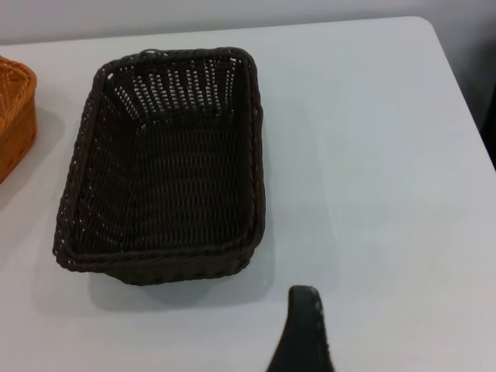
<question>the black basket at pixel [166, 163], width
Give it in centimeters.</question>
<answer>19.7 cm</answer>
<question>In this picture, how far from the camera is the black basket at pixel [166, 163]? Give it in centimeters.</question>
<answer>58.3 cm</answer>
